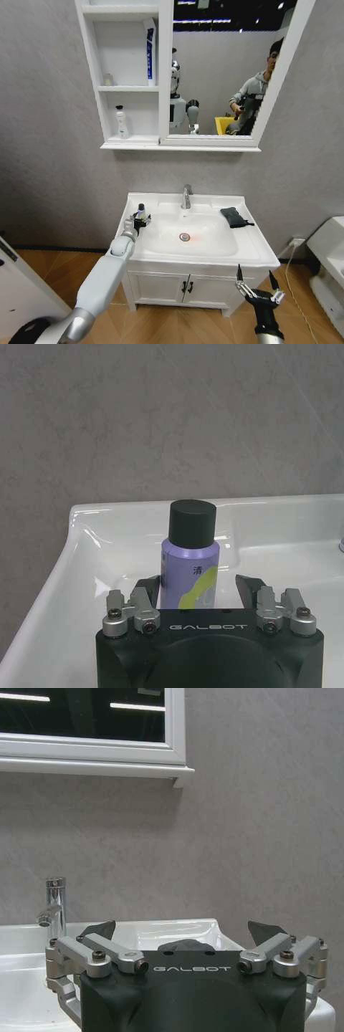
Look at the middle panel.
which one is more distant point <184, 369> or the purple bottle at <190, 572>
point <184, 369>

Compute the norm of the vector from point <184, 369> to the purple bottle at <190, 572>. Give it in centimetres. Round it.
27 cm

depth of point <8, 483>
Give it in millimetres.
361 mm

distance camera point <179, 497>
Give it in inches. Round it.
16 in

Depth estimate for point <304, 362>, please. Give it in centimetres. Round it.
36 cm

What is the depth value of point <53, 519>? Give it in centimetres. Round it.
38 cm

